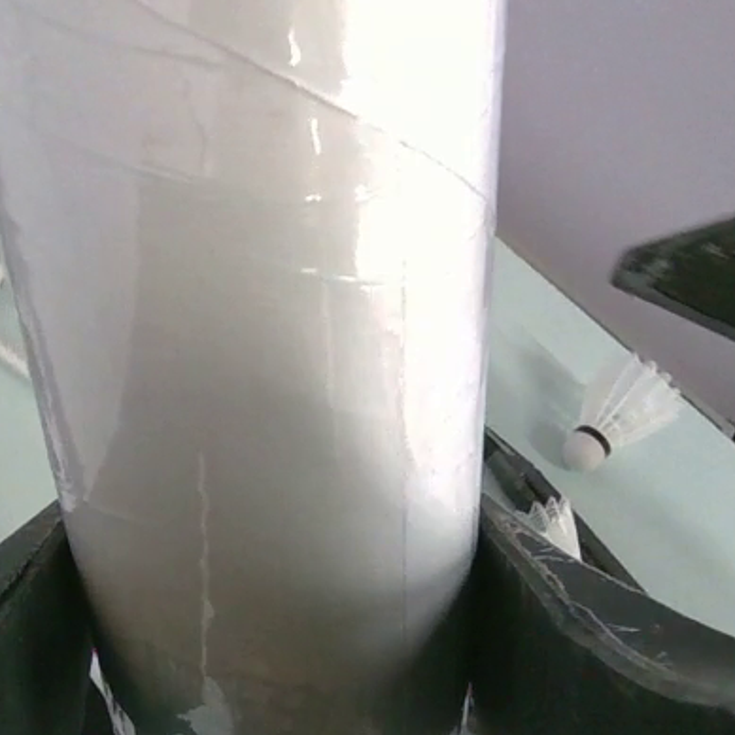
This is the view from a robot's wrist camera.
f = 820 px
In an unmirrored copy of the camera image, which side of the white shuttlecock @ (632, 397) would the white tube @ (237, 106) appear on: right or left?

left

Hit the white tube @ (237, 106) sideways toward the nearest side edge of the frame. Which way is that, left or right?

left

Which would a lidar pulse from the camera bounce back from sooner: the white tube @ (237, 106) or the white shuttlecock @ (632, 397)?

the white tube

